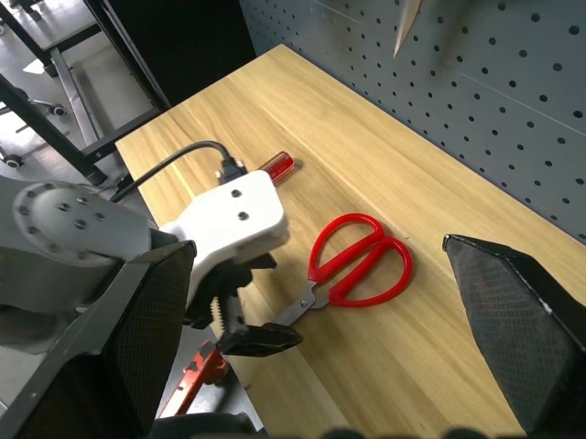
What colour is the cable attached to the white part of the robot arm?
Black
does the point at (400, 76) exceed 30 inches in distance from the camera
no
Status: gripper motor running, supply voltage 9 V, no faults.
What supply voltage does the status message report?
9 V
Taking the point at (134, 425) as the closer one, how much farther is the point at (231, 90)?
18.2 inches, approximately.
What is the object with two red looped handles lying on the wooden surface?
It is a pair of scissors.
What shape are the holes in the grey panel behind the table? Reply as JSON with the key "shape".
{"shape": "round"}
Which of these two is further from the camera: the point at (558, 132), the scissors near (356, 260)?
The scissors near (356, 260) is further.
